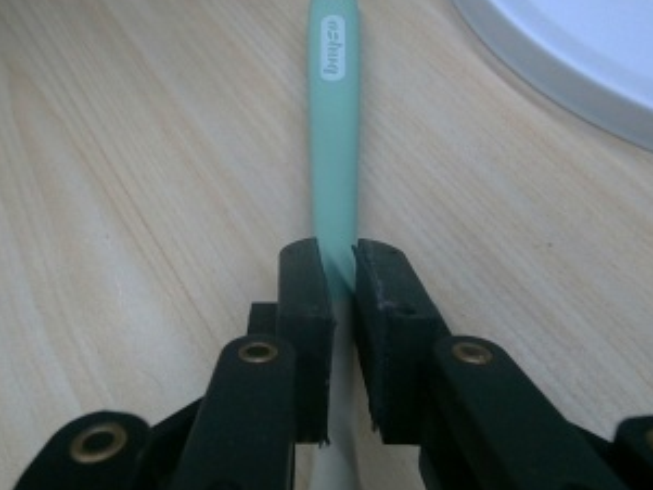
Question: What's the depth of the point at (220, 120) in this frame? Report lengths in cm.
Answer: Approximately 14.2 cm

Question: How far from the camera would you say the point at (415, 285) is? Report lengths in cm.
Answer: Approximately 8.0 cm

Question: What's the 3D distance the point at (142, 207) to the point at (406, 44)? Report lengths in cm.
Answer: Approximately 9.7 cm

